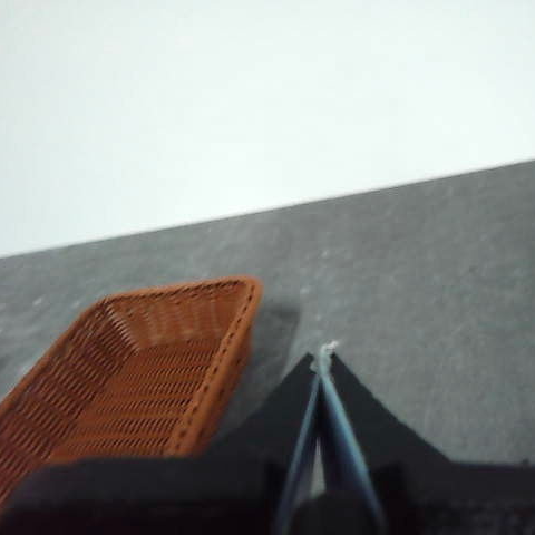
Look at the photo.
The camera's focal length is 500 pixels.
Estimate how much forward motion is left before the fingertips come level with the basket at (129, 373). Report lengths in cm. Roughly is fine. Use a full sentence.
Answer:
Along where the gripper points, the separation between its tips and the basket at (129, 373) is 31 cm.
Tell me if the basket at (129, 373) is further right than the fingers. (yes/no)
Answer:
no
